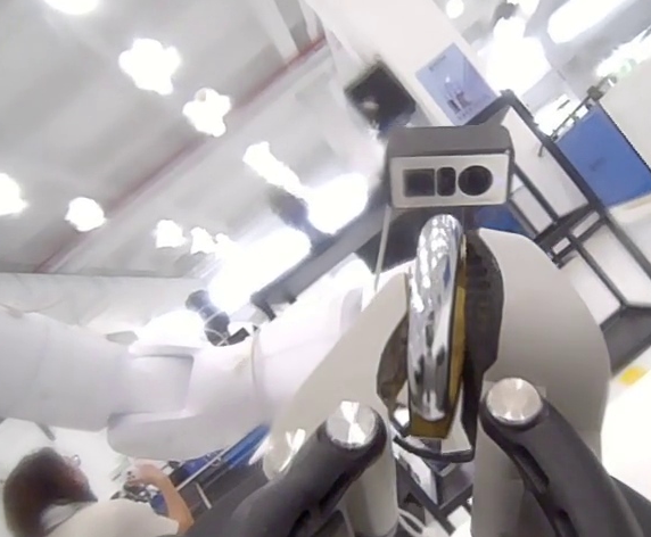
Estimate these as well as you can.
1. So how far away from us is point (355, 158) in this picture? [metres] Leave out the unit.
5.35
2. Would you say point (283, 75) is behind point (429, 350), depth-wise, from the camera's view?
Yep
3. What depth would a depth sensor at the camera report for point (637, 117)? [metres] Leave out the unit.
3.46
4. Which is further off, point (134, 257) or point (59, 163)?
point (134, 257)
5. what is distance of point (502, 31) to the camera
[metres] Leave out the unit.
5.27
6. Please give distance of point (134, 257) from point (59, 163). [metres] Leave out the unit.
1.22
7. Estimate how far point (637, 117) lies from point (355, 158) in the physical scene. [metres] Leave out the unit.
2.64
